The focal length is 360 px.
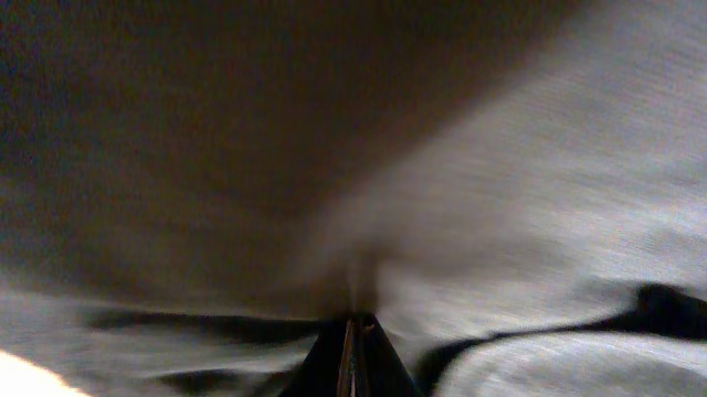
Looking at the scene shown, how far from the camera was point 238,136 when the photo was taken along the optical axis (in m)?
0.06

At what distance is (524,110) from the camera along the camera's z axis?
0.06 m

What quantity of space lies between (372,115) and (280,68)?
1.7 centimetres

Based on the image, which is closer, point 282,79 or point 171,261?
point 282,79

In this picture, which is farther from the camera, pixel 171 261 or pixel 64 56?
pixel 171 261

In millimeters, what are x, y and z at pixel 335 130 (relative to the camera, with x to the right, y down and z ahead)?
(-3, -12, 62)

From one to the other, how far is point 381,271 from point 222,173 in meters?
0.04

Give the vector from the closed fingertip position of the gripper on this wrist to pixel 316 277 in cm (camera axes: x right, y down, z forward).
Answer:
(-0.8, -1.5, -1.1)

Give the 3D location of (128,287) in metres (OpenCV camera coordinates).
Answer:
(-0.053, 0.020, 0.083)

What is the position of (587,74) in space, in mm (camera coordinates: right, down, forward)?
(38, -21, 59)

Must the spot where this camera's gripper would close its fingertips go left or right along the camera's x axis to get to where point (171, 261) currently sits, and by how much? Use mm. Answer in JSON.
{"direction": "left", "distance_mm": 39}

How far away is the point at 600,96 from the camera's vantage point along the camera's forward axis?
0.06m

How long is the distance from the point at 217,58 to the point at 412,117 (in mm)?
32

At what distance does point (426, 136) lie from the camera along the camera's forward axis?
64mm

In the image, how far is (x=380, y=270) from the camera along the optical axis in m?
0.09

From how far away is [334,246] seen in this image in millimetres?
79

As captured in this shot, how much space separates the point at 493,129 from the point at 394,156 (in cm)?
1.8

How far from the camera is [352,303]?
0.09 meters

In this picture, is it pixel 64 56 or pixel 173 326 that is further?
pixel 173 326

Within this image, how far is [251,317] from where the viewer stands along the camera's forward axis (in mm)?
92

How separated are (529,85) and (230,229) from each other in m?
0.06

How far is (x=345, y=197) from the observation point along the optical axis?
2.80 inches

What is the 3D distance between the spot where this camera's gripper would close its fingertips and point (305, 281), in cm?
2.0

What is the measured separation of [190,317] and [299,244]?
0.04 metres
